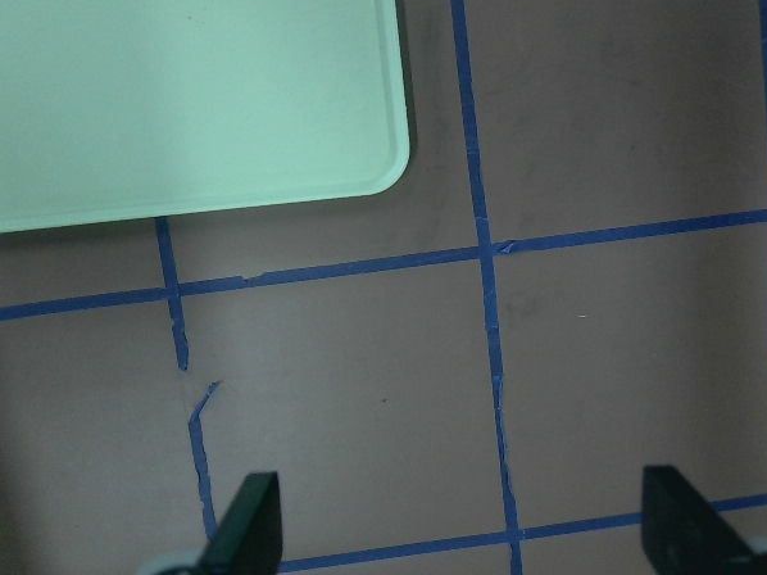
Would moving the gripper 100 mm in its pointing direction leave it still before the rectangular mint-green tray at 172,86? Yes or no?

Yes.

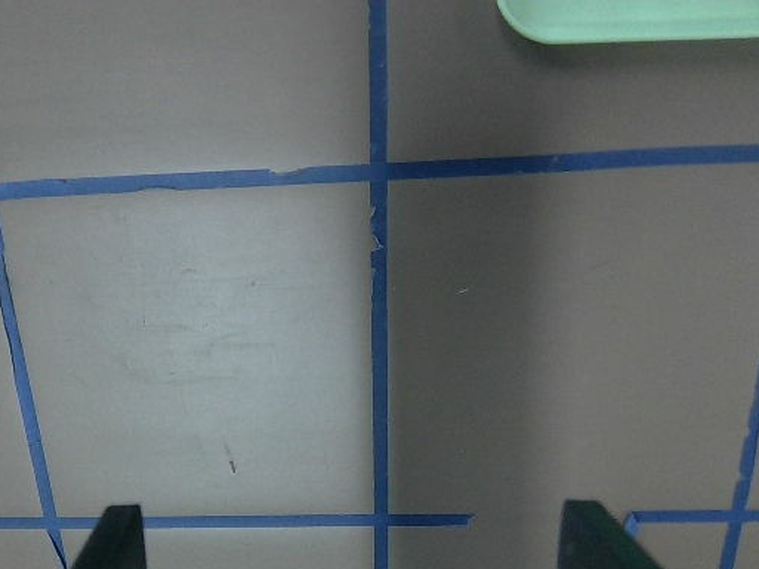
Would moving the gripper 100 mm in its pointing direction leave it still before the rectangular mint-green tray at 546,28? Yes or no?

Yes.

